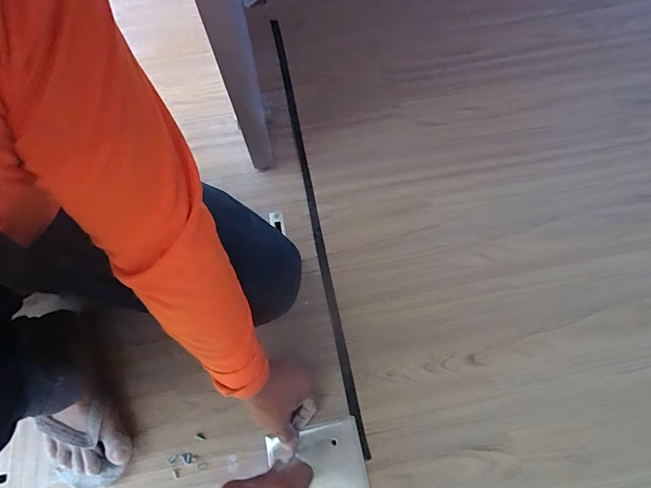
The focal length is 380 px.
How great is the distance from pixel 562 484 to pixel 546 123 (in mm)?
604

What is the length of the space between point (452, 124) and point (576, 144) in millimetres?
230

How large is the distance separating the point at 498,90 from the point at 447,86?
0.104m

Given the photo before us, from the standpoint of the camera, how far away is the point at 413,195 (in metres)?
0.679

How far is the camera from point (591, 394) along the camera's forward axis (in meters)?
0.547

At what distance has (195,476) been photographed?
1.706ft

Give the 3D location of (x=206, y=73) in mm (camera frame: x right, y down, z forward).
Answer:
(-247, -353, 779)

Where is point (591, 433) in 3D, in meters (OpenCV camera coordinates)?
(0.373, 0.265, 0.528)

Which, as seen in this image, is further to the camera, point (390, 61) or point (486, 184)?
point (390, 61)

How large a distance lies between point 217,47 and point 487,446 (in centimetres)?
63.3

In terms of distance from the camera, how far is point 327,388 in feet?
1.827

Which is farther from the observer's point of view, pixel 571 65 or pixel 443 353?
pixel 571 65

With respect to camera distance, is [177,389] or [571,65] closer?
[177,389]

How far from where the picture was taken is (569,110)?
2.413 ft

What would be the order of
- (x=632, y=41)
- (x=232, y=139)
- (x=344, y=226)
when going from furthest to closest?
(x=632, y=41) > (x=232, y=139) > (x=344, y=226)

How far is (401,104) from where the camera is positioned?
0.751 metres

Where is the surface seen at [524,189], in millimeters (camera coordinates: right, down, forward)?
(358, -98, 675)

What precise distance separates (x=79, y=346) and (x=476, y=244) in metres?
0.656

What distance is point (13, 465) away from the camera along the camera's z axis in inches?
20.50

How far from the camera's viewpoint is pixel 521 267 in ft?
2.046

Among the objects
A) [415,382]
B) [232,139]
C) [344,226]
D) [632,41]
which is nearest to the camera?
[415,382]

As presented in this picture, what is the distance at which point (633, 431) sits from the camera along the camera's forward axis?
52.4 cm

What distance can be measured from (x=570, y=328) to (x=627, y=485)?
20.9 centimetres
